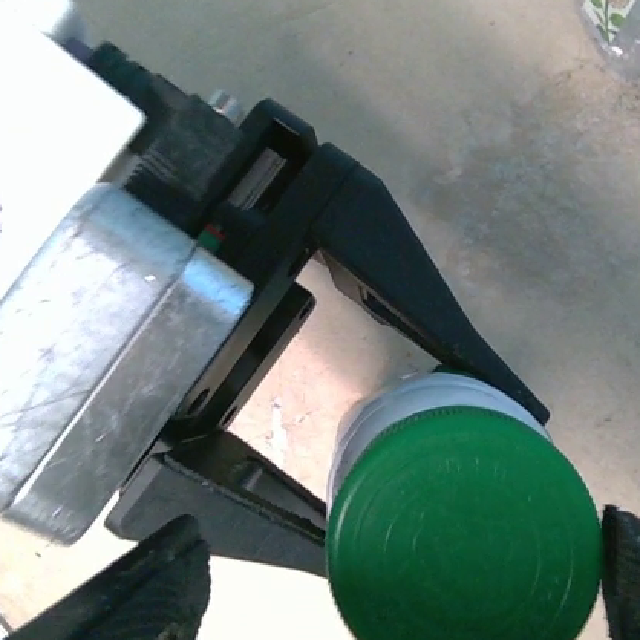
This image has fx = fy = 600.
In this photo, the way the label must go, left or right, to reach the green cap at (x=463, y=539) is left.
toward the label, the camera-relative depth direction for the green cap at (x=463, y=539): farther
the on-screen vertical direction for getting the label to the green cap at (x=463, y=539) is down
